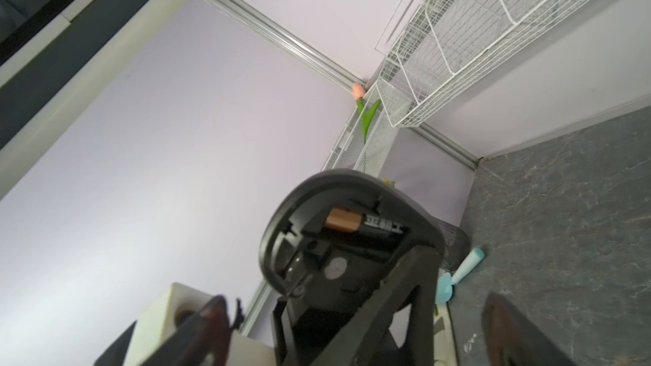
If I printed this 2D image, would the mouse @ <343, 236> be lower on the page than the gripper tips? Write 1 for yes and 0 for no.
0
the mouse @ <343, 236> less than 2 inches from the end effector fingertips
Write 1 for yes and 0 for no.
1
